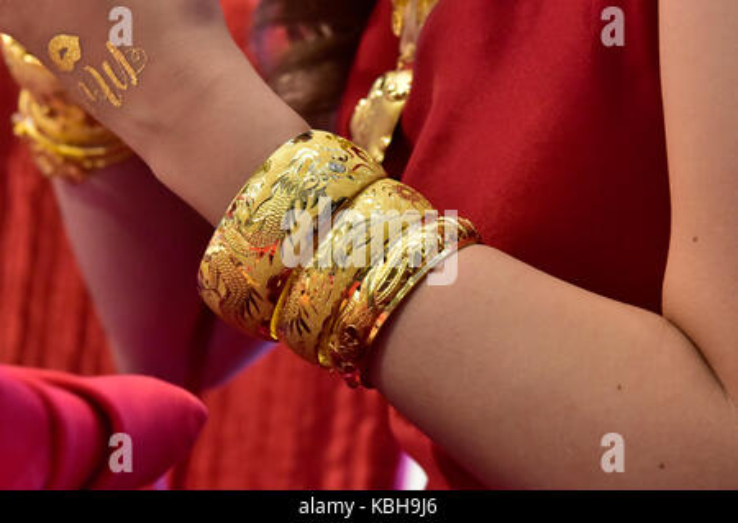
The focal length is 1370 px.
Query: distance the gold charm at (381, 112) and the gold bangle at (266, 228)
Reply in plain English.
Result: Going straight from the gold charm at (381, 112) to the gold bangle at (266, 228) covers 14.0 cm.
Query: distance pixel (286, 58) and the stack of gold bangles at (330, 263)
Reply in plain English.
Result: Going straight from pixel (286, 58) to the stack of gold bangles at (330, 263) covers 22.5 cm.
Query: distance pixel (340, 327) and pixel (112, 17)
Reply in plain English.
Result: Going straight from pixel (340, 327) to pixel (112, 17) covers 12.1 cm.
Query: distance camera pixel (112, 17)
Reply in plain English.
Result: Pixel (112, 17) sits 42.6 cm from the camera.
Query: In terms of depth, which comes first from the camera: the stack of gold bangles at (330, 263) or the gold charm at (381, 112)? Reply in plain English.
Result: Comparing the stack of gold bangles at (330, 263) with the gold charm at (381, 112), the nearer to the camera is the stack of gold bangles.
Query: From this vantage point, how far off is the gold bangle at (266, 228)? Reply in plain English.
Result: The camera is separated from the gold bangle at (266, 228) by 40.9 cm.
